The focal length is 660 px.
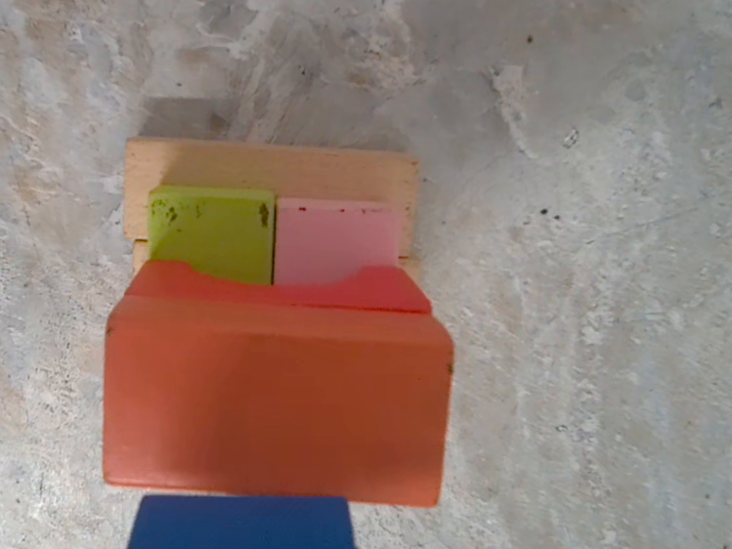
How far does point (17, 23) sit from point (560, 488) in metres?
0.20

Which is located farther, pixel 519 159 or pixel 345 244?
pixel 519 159

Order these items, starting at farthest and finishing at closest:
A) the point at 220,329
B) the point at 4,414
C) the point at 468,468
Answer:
the point at 468,468 > the point at 4,414 > the point at 220,329

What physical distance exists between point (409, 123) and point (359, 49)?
0.02m

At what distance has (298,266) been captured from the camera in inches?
6.13

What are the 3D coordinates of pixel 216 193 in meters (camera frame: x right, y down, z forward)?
(-0.036, -0.017, 0.150)

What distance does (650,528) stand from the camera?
8.69 inches

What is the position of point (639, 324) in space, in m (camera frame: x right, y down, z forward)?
(0.074, 0.013, 0.205)

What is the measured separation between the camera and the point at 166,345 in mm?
110

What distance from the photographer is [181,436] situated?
0.11m

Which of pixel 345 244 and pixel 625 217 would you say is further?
pixel 625 217

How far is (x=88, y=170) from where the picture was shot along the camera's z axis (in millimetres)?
171

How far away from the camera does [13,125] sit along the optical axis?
16.5 cm

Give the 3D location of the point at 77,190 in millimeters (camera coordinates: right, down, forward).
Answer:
(-82, -22, 172)

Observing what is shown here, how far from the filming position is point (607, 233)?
0.20 metres

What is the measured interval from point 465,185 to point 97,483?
0.443 feet

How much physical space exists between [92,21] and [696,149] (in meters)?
0.17

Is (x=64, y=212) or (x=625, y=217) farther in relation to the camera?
(x=625, y=217)

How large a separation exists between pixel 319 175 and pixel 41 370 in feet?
0.32

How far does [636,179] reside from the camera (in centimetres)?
19.6

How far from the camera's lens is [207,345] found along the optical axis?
11.2 centimetres

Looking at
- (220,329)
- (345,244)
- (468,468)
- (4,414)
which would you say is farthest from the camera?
(468,468)

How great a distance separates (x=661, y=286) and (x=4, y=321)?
18.7 centimetres
